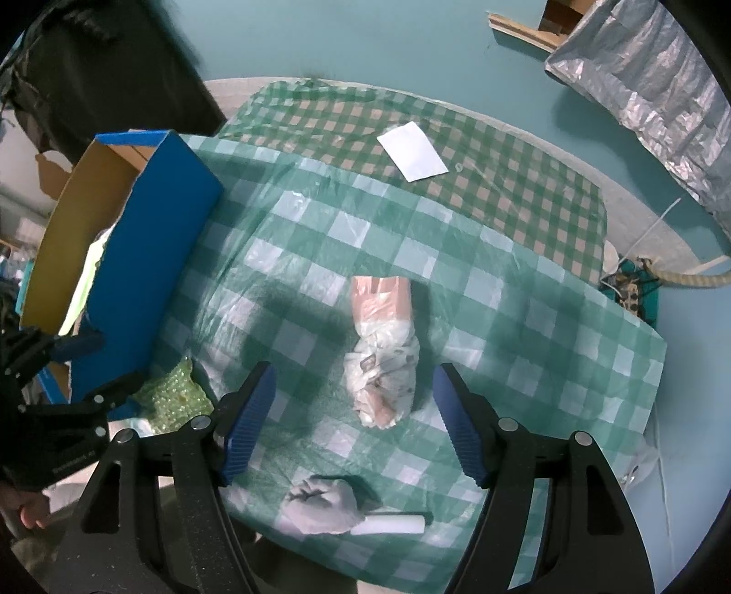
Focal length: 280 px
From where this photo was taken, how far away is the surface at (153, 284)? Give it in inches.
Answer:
approximately 9.2 in
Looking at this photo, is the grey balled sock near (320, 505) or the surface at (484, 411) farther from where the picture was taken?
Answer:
the grey balled sock near (320, 505)
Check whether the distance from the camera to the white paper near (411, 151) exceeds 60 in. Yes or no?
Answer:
no
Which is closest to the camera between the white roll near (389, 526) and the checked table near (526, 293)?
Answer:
the white roll
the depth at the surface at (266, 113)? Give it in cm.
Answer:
approximately 72.3 cm
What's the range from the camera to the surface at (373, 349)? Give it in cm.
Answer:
approximately 20.0 cm
